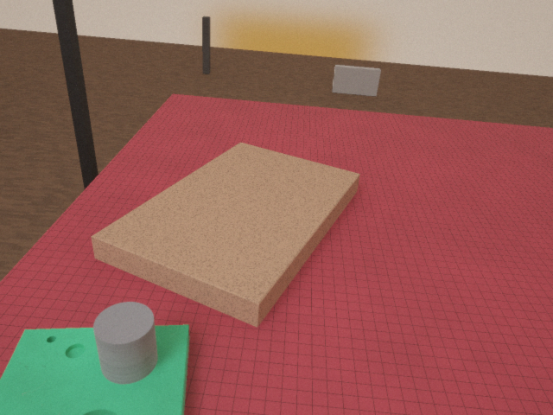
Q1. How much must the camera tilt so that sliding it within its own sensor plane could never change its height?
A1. 59 degrees.

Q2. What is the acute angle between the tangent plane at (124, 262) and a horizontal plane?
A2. 90 degrees.

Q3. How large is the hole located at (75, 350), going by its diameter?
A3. 1.0 cm.

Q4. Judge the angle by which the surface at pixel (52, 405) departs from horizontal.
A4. 0 degrees.

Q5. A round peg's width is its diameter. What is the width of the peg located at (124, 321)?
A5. 2.9 cm.

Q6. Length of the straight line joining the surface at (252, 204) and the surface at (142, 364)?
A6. 17.8 cm.

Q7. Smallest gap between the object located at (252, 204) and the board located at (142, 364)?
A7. 2.8 cm.

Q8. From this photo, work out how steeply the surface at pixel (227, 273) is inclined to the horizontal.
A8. 0 degrees.

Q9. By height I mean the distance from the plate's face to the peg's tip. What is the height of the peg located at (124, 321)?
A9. 3.0 cm.

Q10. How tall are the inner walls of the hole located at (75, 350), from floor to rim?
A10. 0.3 cm.

